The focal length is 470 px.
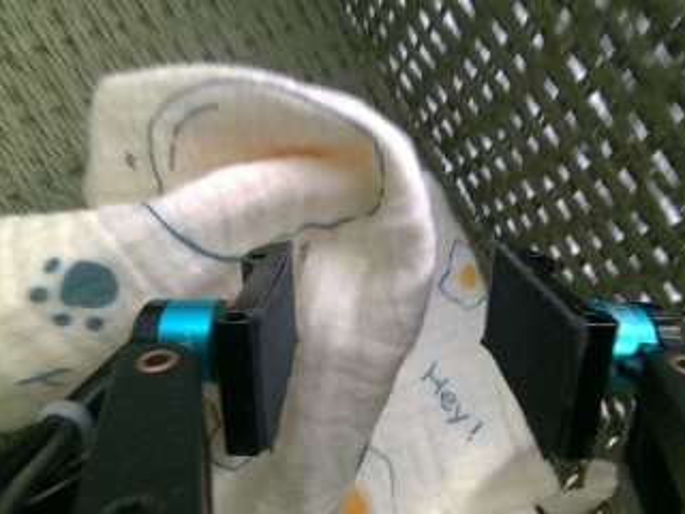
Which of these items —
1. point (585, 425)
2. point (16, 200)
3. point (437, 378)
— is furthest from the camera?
point (437, 378)

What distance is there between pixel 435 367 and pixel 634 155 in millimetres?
107

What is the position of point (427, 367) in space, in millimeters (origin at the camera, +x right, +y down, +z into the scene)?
(35, 46, 193)

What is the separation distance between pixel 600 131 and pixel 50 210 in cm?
18.4

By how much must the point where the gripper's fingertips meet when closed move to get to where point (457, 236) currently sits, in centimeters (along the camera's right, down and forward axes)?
(4.1, -1.7, 9.5)

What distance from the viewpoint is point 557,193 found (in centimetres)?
17.1

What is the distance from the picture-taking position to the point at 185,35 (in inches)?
7.47

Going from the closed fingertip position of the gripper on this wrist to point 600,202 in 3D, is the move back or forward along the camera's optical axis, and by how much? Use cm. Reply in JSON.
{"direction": "forward", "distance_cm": 4.4}

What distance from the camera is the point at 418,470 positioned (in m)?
0.185

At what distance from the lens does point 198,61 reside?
7.42 inches

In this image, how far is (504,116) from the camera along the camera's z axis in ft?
0.567

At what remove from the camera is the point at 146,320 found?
0.077 m

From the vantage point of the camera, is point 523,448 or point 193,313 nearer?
point 193,313

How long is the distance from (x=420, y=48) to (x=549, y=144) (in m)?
0.067

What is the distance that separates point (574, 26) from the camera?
0.136m

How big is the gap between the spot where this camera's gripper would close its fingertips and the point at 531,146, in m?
0.094

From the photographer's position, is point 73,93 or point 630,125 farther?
point 73,93

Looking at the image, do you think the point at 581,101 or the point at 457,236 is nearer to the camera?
the point at 581,101

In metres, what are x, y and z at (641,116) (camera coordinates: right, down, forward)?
(0.087, -0.041, 0.134)

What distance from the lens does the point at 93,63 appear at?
0.176m

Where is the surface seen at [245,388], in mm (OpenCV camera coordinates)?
(-15, 21, 73)

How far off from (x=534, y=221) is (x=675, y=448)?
0.456 feet

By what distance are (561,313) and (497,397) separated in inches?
5.35

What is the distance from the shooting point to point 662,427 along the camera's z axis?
0.060 m

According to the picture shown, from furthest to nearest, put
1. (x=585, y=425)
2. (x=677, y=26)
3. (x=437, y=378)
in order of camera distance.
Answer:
(x=437, y=378) → (x=677, y=26) → (x=585, y=425)

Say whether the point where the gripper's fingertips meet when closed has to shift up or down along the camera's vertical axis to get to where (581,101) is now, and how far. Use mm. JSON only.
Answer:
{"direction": "up", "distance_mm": 57}

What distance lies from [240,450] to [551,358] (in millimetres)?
55
